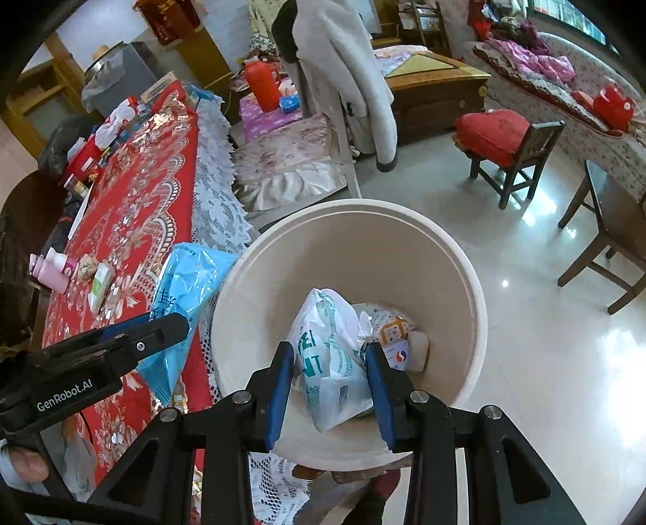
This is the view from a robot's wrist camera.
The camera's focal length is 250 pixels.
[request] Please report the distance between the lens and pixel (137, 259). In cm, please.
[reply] 27.4 cm
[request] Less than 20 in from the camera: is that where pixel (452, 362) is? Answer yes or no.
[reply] yes
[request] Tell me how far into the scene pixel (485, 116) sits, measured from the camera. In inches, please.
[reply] 28.1 in
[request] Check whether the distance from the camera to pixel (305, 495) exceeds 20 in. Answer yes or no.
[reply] no
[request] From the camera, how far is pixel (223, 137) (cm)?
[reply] 68.3 cm
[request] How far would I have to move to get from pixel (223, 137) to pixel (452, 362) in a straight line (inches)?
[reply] 34.7 in
